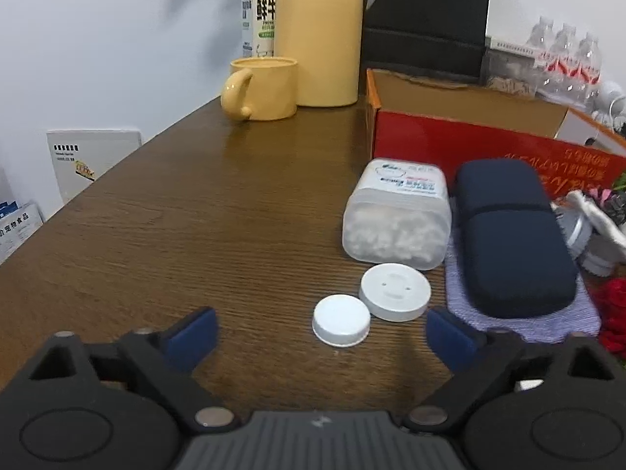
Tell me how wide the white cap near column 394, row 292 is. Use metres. 0.040 m or so.
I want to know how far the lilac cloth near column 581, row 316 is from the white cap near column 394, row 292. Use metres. They're about 0.121 m apart.
